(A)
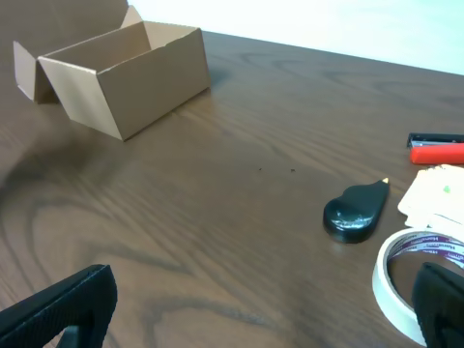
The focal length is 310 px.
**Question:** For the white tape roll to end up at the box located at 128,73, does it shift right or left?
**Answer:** left

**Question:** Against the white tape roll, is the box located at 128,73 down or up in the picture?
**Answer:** up

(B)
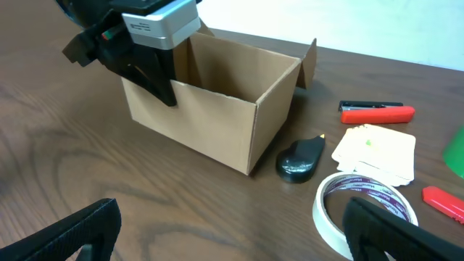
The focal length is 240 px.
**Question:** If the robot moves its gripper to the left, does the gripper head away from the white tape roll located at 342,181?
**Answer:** Yep

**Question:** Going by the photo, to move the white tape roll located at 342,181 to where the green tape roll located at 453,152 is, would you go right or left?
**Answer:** right

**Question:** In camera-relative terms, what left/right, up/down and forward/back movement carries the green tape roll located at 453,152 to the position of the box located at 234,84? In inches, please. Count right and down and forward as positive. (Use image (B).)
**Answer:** [-10.5, -3.9, +3.1]

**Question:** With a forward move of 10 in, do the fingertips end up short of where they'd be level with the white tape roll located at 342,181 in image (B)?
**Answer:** Nope

